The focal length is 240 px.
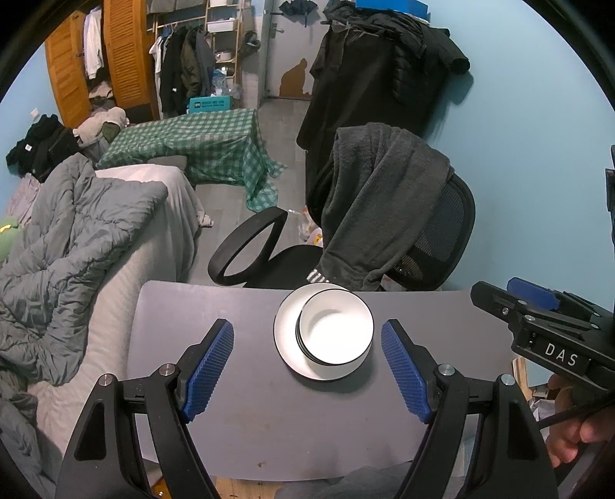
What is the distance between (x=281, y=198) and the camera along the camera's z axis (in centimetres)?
151.4

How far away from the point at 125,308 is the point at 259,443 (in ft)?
2.121

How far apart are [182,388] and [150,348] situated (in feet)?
1.323

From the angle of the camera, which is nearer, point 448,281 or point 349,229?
point 349,229

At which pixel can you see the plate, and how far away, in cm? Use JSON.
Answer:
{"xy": [286, 330], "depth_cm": 37.0}

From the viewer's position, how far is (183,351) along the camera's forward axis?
14.56 inches

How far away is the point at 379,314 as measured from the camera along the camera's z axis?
1.524 feet

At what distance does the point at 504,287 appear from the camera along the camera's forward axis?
0.532 meters

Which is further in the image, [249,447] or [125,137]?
[125,137]

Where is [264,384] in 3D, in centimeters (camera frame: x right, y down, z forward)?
(-7.4, 22.2, 36.8)

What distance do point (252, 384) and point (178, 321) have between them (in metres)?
0.186

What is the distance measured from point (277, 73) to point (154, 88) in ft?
4.637

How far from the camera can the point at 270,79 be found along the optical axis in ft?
6.999

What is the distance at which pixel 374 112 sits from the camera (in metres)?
0.817

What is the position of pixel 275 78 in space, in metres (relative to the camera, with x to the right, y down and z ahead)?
(-0.365, -2.099, 2.125)

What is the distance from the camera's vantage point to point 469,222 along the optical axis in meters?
0.460

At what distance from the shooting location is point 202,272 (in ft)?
3.872

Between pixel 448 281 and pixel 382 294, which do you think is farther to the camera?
pixel 448 281
